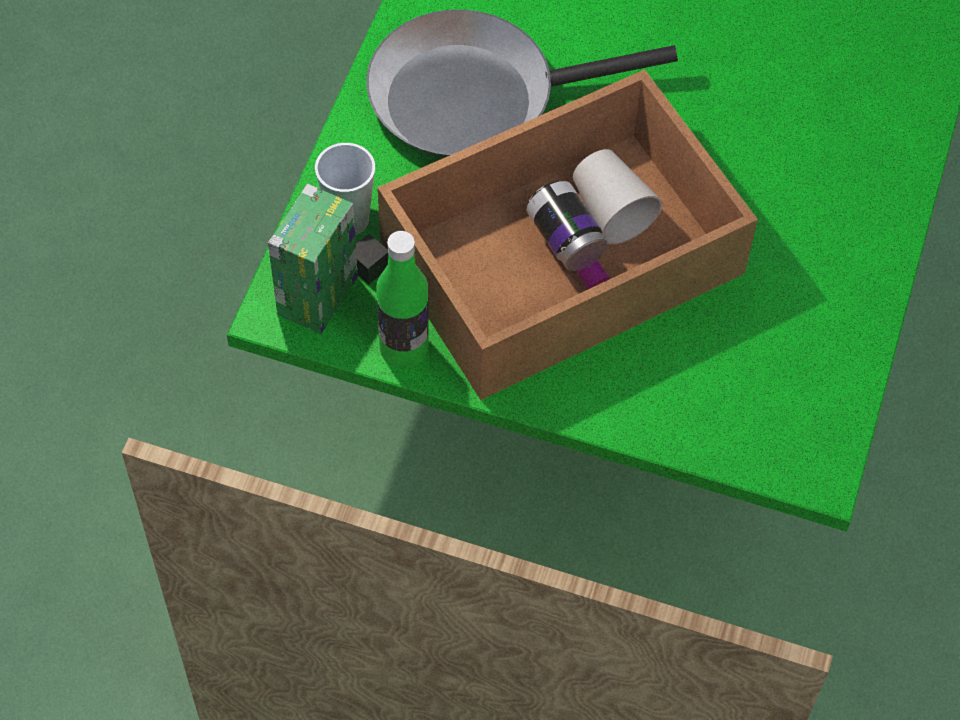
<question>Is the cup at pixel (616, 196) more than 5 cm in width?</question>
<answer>Yes.</answer>
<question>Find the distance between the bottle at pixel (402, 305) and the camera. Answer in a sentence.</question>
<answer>Seen from the camera, the bottle at pixel (402, 305) lies at a depth of 233 cm.</answer>
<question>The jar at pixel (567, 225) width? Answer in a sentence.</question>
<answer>The physical width of the jar at pixel (567, 225) comes out to 6 cm.</answer>
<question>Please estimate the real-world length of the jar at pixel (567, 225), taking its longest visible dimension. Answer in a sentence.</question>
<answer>A ruler laid along the jar at pixel (567, 225) would read about 11 cm.</answer>
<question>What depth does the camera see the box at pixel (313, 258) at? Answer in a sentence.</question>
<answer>The camera is separated from the box at pixel (313, 258) by 234 cm.</answer>
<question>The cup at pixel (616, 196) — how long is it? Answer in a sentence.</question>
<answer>The actual length of the cup at pixel (616, 196) is close to 12 cm.</answer>
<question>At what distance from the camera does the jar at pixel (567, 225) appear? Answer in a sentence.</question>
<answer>The depth at the jar at pixel (567, 225) is 245 cm.</answer>
